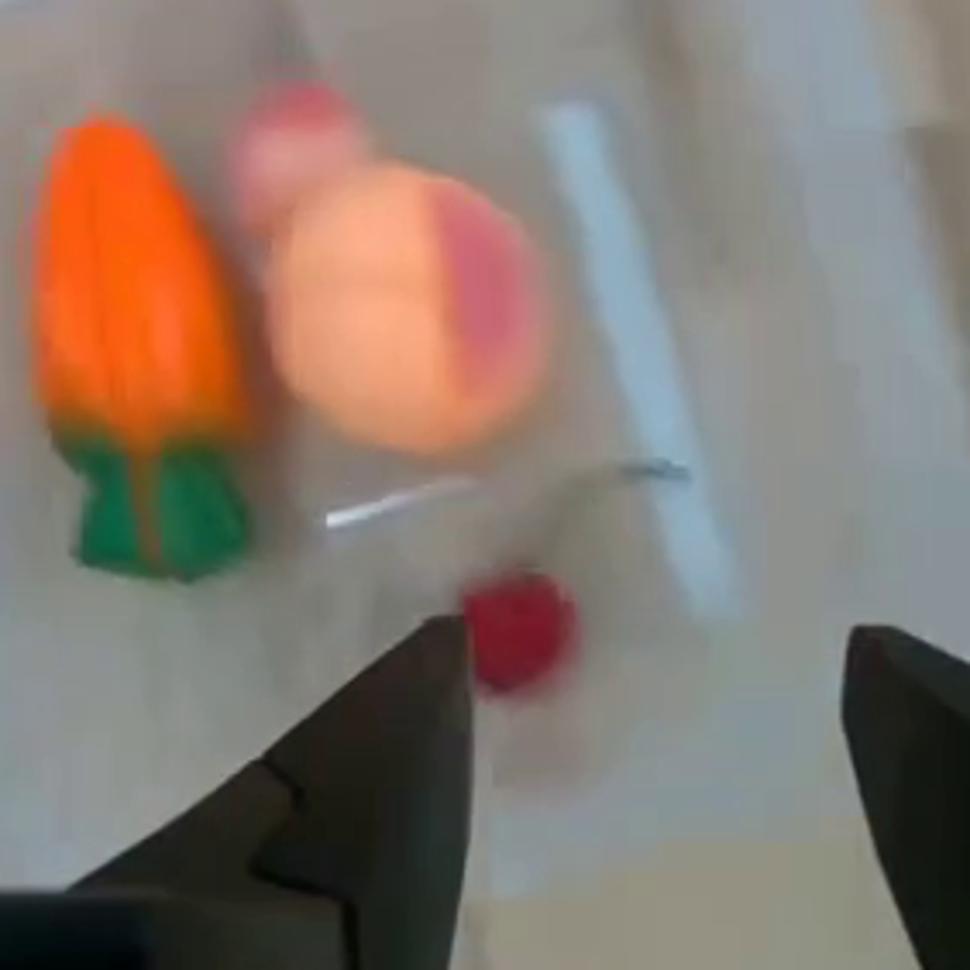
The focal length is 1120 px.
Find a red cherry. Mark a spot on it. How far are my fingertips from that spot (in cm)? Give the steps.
Where the fingertips would meet: at (646, 666), depth ≈ 10.9 cm
Red cherry: at (521, 610), depth ≈ 22.4 cm
Forward = object depth - fingertip depth = 22.4 - 10.9 = 11.5 cm
Right of the fingertips ≈ -1.4 cm
Down from the fingertips ≈ 0.8 cm
Total distance = √(forward² + right² + down²) = √(11.5² + (-1.4)² + 0.8²) = 11.6 cm
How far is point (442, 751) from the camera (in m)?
0.082
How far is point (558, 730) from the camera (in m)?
0.226
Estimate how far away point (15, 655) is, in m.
0.233
